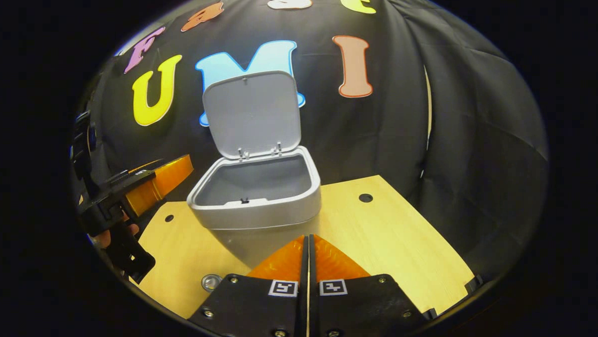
Question: How far off is the grey desktop bin at [257, 212] from whoever took this picture, in centimeters? Reply in plain English.
Answer: 16.2 centimetres, roughly.

Question: What's the distance from my viewpoint to the wooden table at [397, 244], in centimeters? Reply in plain English.
Answer: It's 30.7 centimetres away.

Question: which is deeper the surface at [300, 90] or the surface at [351, 121]
Reply in plain English.
Answer: The surface at [351, 121] is further.

Question: Checking: how far is the surface at [211, 263] from the grey desktop bin at [257, 212], in centimeters? Reply in plain English.
Answer: Approximately 31.9 centimetres.

Question: is the surface at [419, 87] behind the surface at [260, 84] depth-wise
Answer: Yes

Question: Depth reading at the surface at [211, 263], in centimeters? Reply in plain English.
Answer: I'd estimate 30.7 centimetres.

